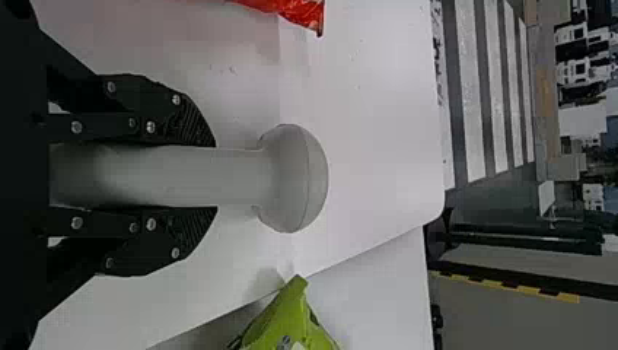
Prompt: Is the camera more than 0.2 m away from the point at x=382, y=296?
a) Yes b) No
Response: a) Yes

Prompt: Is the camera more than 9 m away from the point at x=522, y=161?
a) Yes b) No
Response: b) No

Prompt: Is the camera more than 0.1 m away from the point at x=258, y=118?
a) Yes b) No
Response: a) Yes

